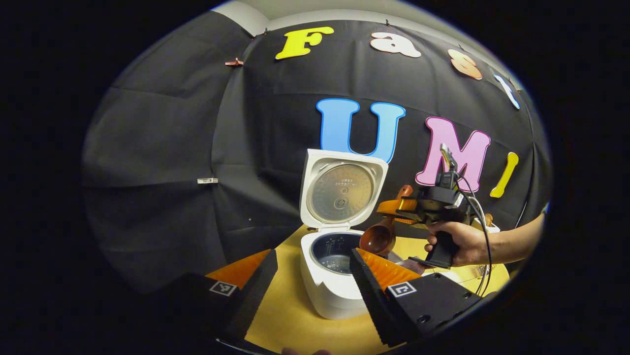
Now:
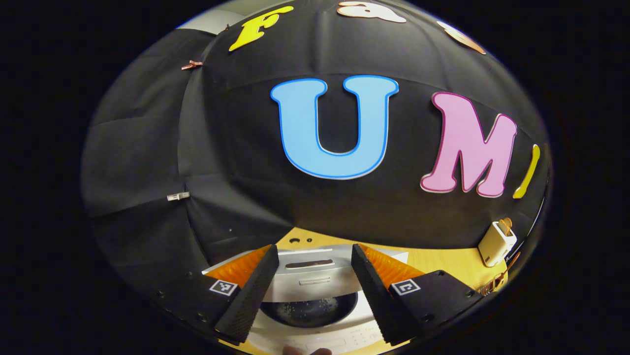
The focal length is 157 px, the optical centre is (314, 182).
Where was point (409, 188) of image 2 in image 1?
[407, 182]
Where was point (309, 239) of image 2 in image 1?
hidden
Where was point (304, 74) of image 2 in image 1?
[344, 95]
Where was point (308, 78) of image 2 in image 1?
[347, 98]
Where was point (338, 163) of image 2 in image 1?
hidden
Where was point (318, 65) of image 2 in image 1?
[354, 90]
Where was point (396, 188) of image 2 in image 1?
[399, 181]
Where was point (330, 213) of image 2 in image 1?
hidden
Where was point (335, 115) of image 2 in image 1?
[362, 128]
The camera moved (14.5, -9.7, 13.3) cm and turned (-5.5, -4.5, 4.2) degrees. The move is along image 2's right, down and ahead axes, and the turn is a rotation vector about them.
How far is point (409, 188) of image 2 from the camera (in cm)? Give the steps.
Match in image 1: (407, 182)
Lens distortion: too large to triangulate
Depth by eye ≈ 35.8 cm
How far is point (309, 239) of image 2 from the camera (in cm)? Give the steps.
Match in image 1: hidden, so can't triangulate
Depth by eye ≈ 61.4 cm
